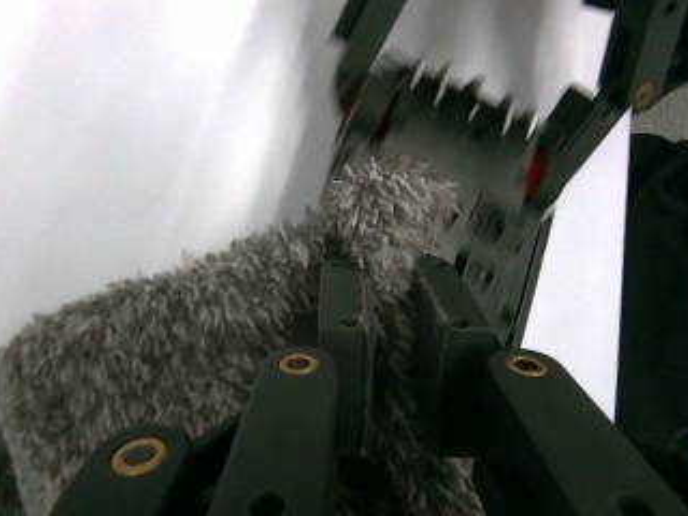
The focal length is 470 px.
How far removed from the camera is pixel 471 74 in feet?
0.595

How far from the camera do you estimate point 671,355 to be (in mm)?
251

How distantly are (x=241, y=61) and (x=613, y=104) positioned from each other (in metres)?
0.120

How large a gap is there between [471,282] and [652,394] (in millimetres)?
198

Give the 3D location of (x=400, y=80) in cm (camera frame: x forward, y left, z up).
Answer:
(13.7, -1.7, 5.2)

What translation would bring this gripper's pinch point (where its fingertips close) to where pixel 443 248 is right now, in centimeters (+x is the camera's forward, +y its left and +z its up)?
(0.3, -1.6, 1.0)

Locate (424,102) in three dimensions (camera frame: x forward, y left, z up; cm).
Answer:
(13.7, -2.4, 4.6)

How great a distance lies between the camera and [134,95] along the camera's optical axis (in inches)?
5.80

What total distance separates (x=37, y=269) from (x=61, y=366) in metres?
0.053

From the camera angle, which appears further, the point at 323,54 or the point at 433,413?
the point at 323,54

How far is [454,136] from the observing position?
13.7 cm

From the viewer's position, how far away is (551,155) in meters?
0.144

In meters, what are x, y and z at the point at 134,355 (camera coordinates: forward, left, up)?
(0.093, 0.042, -0.020)

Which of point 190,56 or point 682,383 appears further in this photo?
point 682,383

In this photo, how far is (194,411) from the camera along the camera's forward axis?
9.2 cm

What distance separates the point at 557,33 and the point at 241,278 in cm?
18.0

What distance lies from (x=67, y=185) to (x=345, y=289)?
0.101 m

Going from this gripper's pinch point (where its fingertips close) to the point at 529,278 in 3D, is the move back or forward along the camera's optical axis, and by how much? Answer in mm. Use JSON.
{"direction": "forward", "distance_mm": 22}

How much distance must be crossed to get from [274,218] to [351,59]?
0.053 metres

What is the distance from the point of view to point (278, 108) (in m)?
0.158

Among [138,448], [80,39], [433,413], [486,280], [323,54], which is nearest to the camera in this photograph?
[138,448]

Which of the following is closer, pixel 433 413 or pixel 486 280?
pixel 433 413

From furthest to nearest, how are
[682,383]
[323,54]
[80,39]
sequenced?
1. [682,383]
2. [323,54]
3. [80,39]

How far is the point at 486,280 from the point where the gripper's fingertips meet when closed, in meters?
0.028

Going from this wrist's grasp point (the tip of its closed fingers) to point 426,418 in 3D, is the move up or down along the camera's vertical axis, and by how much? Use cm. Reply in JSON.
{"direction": "down", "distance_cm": 2.0}

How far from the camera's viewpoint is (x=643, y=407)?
0.804ft

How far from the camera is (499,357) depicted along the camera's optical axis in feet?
0.230
